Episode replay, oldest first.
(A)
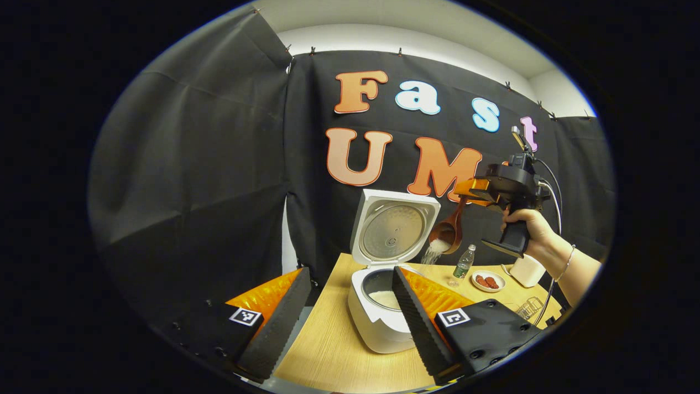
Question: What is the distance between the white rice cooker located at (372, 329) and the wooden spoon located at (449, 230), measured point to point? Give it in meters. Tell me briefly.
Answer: Approximately 0.284 metres.

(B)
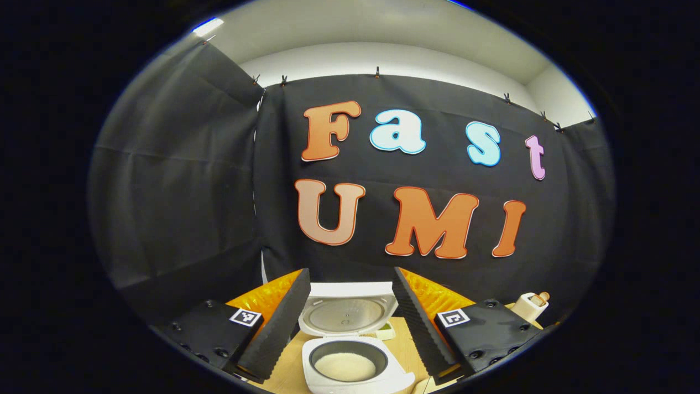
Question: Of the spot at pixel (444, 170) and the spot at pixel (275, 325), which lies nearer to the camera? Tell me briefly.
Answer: Closer: the spot at pixel (275, 325)

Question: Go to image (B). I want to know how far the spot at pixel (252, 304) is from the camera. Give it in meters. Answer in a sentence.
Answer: The spot at pixel (252, 304) sits about 0.080 metres away.

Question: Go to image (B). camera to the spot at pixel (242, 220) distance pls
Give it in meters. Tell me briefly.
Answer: Roughly 0.699 metres from the viewpoint.

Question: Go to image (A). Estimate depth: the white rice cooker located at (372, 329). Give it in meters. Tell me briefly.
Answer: Looks like 0.248 metres.

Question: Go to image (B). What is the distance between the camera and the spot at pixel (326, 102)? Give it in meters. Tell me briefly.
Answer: Around 0.739 metres.

